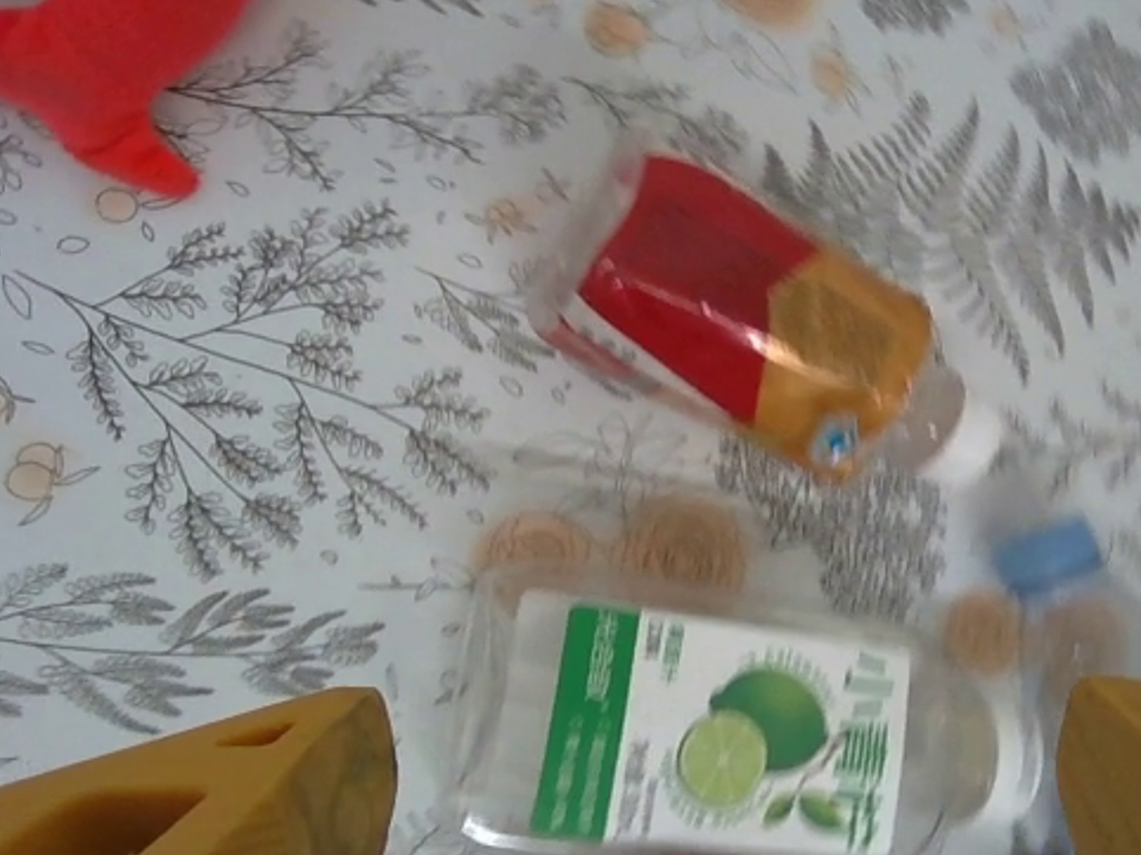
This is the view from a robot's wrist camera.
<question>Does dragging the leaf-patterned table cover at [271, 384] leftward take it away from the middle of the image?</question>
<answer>yes</answer>
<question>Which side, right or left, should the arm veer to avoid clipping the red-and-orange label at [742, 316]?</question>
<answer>left</answer>
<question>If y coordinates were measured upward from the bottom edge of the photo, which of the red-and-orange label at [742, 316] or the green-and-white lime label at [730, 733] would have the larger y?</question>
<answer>the red-and-orange label</answer>
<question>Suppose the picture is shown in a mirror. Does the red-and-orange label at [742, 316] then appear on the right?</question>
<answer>no</answer>
